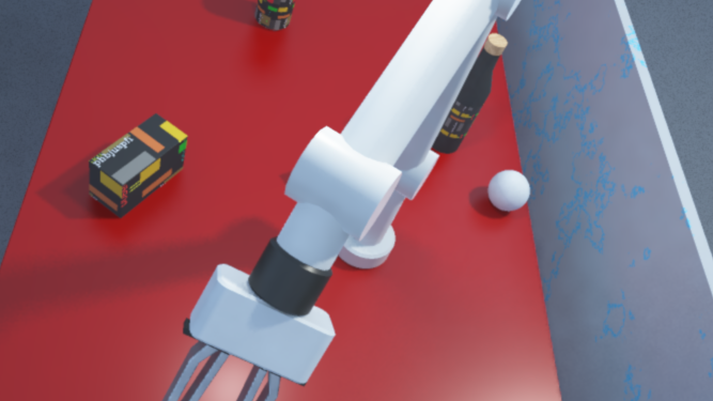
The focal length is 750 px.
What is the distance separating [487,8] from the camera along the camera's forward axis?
664 mm

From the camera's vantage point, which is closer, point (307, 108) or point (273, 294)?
point (273, 294)

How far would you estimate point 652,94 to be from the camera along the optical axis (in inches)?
47.12

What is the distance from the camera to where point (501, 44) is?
1138 millimetres

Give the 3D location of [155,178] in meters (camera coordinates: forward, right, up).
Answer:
(1.058, -0.288, 0.032)

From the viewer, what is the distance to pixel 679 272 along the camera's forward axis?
1037 millimetres

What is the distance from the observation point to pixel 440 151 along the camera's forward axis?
1294 mm

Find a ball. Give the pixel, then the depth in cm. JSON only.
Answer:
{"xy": [509, 190], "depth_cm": 120.5}

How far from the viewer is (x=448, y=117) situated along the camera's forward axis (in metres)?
1.240

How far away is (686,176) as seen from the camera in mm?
2582

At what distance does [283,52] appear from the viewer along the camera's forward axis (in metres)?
1.341

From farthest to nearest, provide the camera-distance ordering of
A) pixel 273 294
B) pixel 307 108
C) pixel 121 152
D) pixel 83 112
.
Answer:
pixel 307 108
pixel 83 112
pixel 121 152
pixel 273 294

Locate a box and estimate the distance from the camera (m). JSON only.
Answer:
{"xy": [137, 165], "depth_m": 1.009}

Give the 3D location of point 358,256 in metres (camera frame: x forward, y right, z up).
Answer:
(1.077, 0.003, -0.080)

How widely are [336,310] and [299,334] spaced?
413 mm

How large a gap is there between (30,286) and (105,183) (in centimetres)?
16.6

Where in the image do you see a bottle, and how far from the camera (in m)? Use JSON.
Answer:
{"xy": [470, 96], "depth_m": 1.193}

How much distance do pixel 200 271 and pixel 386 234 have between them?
278 mm

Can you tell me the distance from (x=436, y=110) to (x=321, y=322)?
304 mm
